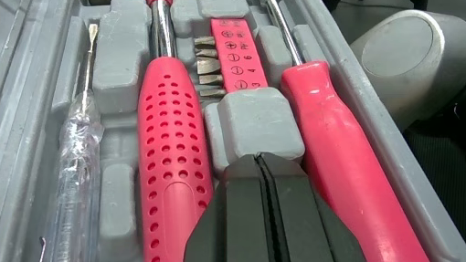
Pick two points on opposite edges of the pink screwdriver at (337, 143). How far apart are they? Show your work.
Actual size ≈ 2.1 cm
Edge pixels: (304, 161), (363, 131)
Size in pixels = √((363 - 304)² + (161 - 131)²) = 66 px
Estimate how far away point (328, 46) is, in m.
0.140
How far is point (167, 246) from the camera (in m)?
0.088
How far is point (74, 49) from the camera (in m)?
0.132
